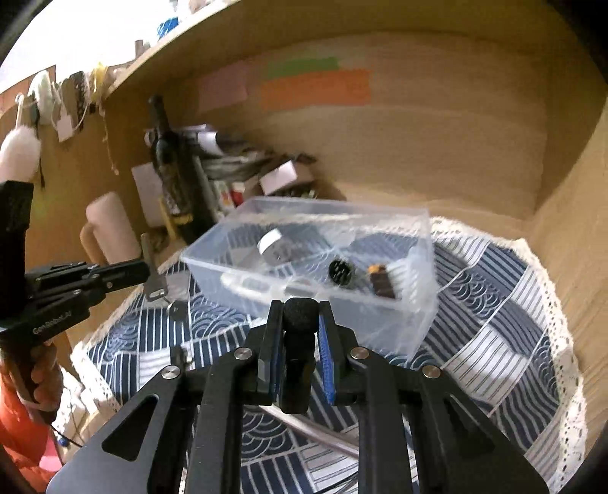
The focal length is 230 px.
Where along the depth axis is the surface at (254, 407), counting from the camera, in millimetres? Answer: Looks like 167 millimetres.
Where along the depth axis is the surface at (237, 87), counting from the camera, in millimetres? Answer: Looks like 379 millimetres.
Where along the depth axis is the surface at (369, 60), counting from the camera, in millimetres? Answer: Looks like 259 millimetres.
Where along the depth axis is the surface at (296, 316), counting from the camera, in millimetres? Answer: Looks like 107 millimetres.
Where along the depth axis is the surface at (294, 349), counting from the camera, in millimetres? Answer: Looks like 107 millimetres.
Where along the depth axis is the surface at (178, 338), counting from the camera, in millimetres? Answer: Looks like 235 millimetres.
